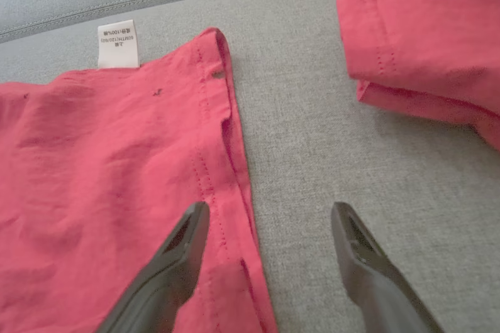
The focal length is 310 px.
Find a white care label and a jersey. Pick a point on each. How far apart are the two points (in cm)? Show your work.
White care label: pixel (117, 44), depth ~ 20.3 cm
Jersey: pixel (51, 173), depth ~ 14.9 cm
Difference across the image ~ 8.8 cm
Depth difference = 20.3 - 14.9 = 5.4 cm
Total distance = sqrt(difference across the image**2 + depth difference**2) = sqrt(8.8**2 + 5.4**2) = 10.3 cm
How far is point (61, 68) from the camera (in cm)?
23.1
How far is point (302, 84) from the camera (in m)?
0.181
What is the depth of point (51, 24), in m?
0.454
